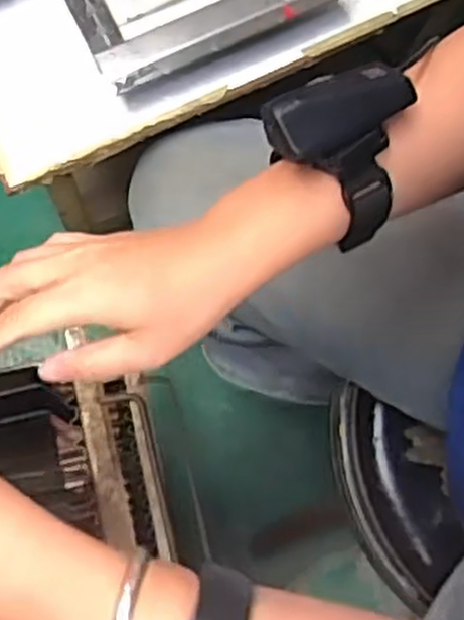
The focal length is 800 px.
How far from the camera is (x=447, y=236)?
0.562 metres

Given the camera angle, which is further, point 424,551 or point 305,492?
point 305,492

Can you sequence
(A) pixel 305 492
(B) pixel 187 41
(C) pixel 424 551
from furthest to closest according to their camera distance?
(A) pixel 305 492, (C) pixel 424 551, (B) pixel 187 41

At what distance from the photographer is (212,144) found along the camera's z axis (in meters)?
0.596

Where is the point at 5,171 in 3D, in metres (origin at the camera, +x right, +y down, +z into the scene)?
(-0.166, -0.101, 0.566)

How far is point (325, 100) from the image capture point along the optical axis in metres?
0.379

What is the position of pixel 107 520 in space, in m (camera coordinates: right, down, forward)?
(-0.087, 0.138, 0.571)

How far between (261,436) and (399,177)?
0.690 metres

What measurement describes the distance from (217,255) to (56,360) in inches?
3.92

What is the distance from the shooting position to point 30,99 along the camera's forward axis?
0.587m

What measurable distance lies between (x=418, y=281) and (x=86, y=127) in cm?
26.1

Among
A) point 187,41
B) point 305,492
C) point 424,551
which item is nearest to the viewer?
point 187,41

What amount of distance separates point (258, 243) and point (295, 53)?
256 millimetres

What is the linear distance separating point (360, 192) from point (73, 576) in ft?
0.731

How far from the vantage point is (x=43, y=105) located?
1.930 ft

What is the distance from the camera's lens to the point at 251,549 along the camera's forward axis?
982 millimetres

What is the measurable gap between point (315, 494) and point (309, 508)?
0.022m

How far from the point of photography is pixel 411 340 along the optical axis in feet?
1.970

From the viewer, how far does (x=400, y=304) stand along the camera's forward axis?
1.911 ft

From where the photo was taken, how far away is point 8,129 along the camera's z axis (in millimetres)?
574

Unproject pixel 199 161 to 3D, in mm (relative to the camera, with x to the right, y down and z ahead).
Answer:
(-24, -111, 591)

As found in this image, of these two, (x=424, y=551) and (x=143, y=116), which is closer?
(x=143, y=116)
